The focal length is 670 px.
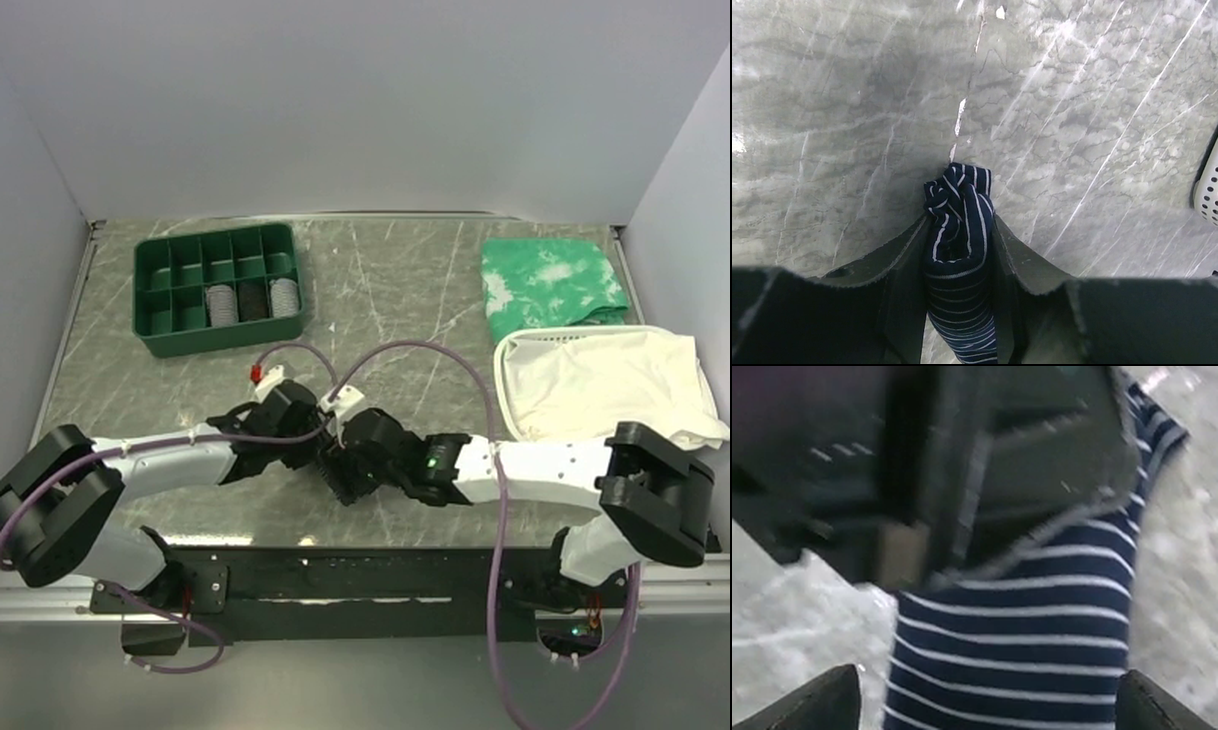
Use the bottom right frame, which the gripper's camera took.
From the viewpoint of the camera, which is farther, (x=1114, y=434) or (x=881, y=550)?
(x=1114, y=434)

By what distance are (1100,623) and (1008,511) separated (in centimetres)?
5.0

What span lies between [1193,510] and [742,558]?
0.458 feet

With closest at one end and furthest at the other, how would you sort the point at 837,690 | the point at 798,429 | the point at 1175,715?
the point at 798,429 < the point at 1175,715 < the point at 837,690

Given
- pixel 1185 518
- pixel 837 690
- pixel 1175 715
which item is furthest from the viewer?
pixel 1185 518

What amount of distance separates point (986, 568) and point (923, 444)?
3.1 centimetres

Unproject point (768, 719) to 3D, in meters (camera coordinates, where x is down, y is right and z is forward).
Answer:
(0.029, -0.034, 0.110)

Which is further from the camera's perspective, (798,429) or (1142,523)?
(1142,523)

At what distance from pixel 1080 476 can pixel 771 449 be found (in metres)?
0.072

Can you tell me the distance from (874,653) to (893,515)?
0.411ft

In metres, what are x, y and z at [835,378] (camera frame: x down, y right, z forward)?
(-0.020, -0.016, 0.082)

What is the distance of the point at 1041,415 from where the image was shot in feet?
0.410

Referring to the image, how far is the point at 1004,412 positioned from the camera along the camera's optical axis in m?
0.118

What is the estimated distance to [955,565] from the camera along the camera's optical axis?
10.2 cm

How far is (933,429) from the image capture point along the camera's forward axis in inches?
3.48

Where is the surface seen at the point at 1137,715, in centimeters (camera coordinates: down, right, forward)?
(3.1, 3.0, 11.9)

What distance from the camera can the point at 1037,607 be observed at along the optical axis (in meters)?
0.162

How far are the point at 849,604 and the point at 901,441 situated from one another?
12.5 centimetres

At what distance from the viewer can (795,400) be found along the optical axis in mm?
82

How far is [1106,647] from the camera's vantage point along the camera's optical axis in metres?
0.163

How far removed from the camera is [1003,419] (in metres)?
0.118

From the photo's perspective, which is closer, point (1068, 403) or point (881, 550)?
point (881, 550)

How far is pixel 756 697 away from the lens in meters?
0.215
